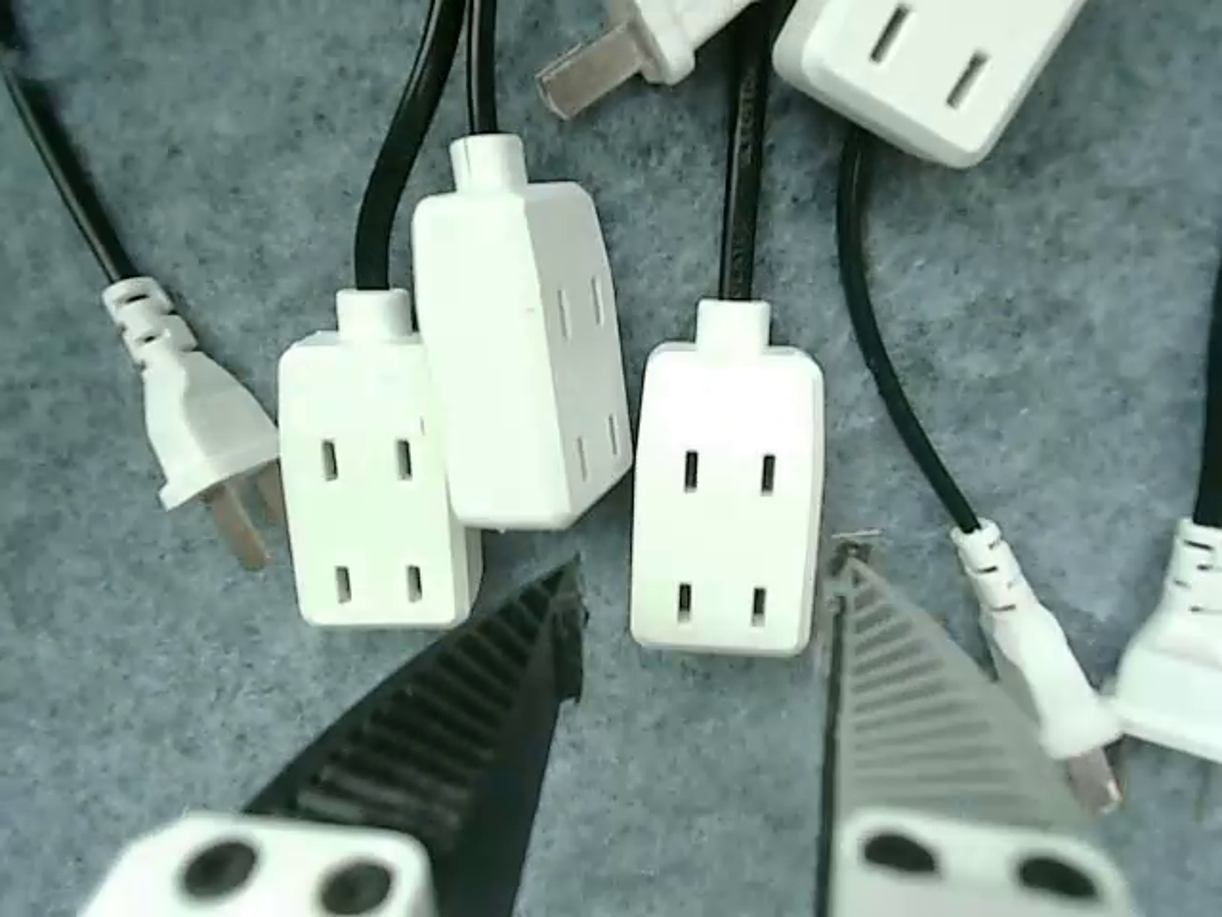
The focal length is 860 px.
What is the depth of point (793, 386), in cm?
13.1
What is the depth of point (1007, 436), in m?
0.148
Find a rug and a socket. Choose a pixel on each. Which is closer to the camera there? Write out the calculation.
Rug: pixel (153, 725), depth ≈ 18.3 cm
Socket: pixel (726, 478), depth ≈ 13.5 cm
Compare the depths: 13.5 < 18.3
Closer to the camera: socket
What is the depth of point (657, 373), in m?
0.134
